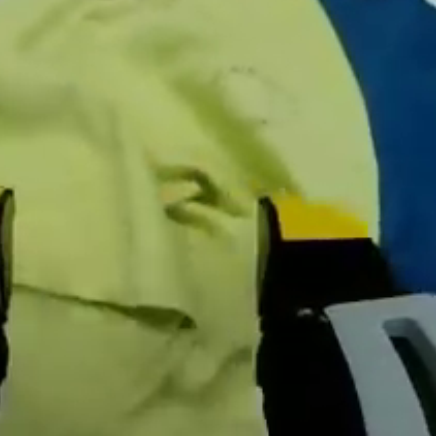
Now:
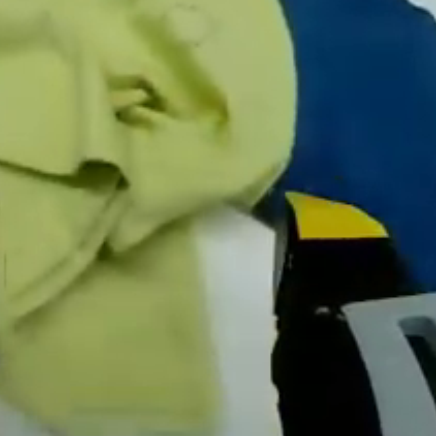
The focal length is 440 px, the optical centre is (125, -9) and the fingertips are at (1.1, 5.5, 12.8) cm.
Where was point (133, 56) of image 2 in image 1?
[181, 137]
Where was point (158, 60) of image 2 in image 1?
[210, 138]
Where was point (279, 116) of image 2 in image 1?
[362, 209]
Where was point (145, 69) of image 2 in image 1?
[198, 155]
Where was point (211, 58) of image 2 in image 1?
[277, 135]
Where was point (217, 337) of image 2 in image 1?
out of view
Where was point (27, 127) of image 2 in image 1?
[57, 234]
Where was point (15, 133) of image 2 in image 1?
[42, 242]
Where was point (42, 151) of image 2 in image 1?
[79, 272]
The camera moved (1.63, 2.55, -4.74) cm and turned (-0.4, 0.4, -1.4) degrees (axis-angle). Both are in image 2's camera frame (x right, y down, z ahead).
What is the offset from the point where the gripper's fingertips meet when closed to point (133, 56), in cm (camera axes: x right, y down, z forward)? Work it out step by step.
Same point in image 1: (181, 137)
Lens distortion: small
Without the rotation = (181, 137) rotated by (0.4, -0.4, 1.4) degrees = (174, 135)
Disparity in y = 135 - 56 = 79 px
Pixels from centre = 135 - (-9) = 144 px
Depth = (focal length * move down - pixels from centre * move ahead) / disparity = (440 * 2.55 - 144 * (-4.74)) / 79 = (1122 - (-682.56)) / 79 = 1804.56 / 79 = 22.8 cm
Right of the camera = (x - centre x) * depth / focal length = (133 - 125) * 22.8 / 440 = 0.4 cm
Down from the camera = (y - centre y) * depth / focal length = (56 - (-9)) * 22.8 / 440 = 3.4 cm
Offset = (right, down, depth) - fingertips = (0.4, 3.4, 22.8) - (1.1, 5.5, 12.8) = (-0.7, -2.1, 10.0) cm
Between the fingers? no
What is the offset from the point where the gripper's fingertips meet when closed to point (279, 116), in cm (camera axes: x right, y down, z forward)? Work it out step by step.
Same point in image 1: (362, 209)
Lens distortion: too large to triangulate
Depth by eye ≈ 17.8 cm
Right of the camera ≈ 6.8 cm
Down from the camera ≈ 5.5 cm
Offset = (right, down, depth) - fingertips = (6.8, 5.5, 17.8) - (1.1, 5.5, 12.8) = (5.7, 0.0, 5.0) cm
Between the fingers? no
